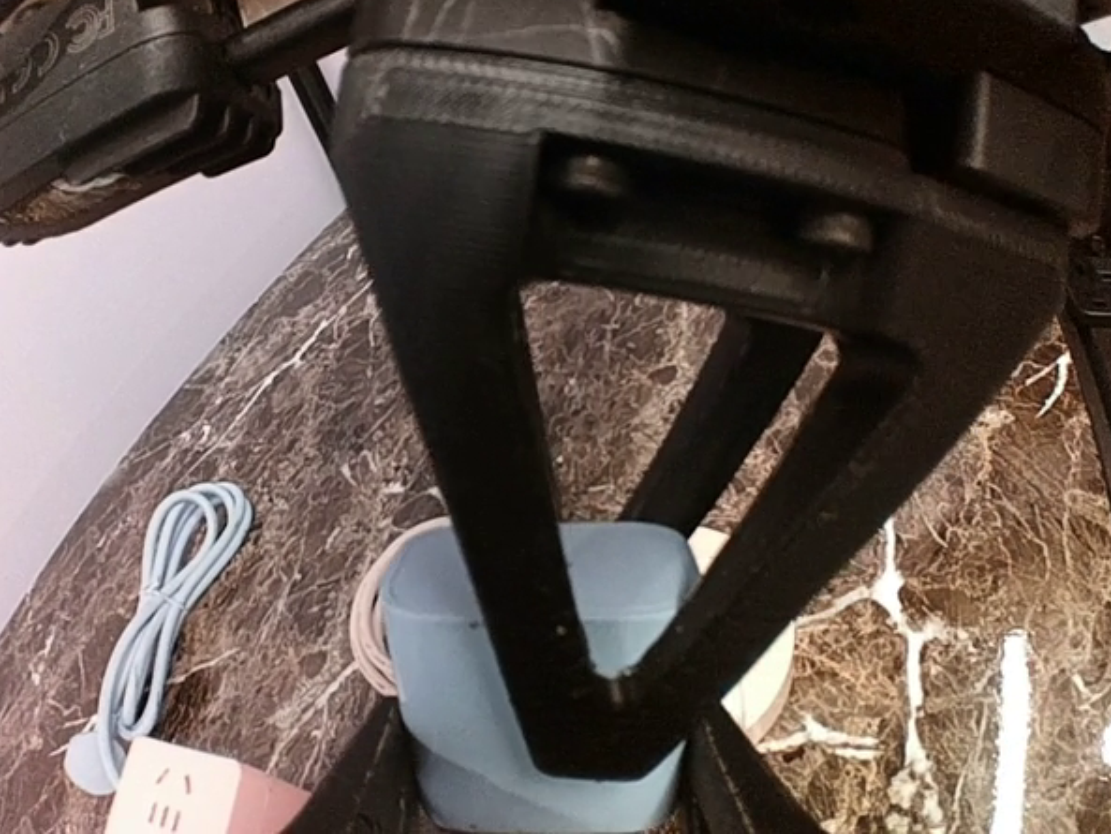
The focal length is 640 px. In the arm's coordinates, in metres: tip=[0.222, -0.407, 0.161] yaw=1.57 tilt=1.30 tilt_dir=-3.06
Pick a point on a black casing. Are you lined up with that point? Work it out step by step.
Black casing: at (87, 66)
Where the gripper would land if lowered straight down: (554, 727)
Gap right in the picture ≈ -0.024 m
Gap up in the picture ≈ 0.029 m
Picture right, in the arm's axes = (cos(yaw), sin(yaw)) = (cos(1.57), sin(1.57)) = (0.001, 1.000)
Picture up, in the arm's axes = (-sin(yaw), cos(yaw)) = (-1.000, 0.001)
Move = gap right × picture right + gap up × picture up = -0.024 × (0.001, 1.000) + 0.029 × (-1.000, 0.001) = (-0.029, -0.024) m
Goal = tip + move = (0.222, -0.407) + (-0.029, -0.024) = (0.193, -0.431) m
Distance to move = √((-0.029)² + (-0.024)²) = 0.038 m
Lined up (within 0.02 m)? 0.038 ≥ 0.02, so no
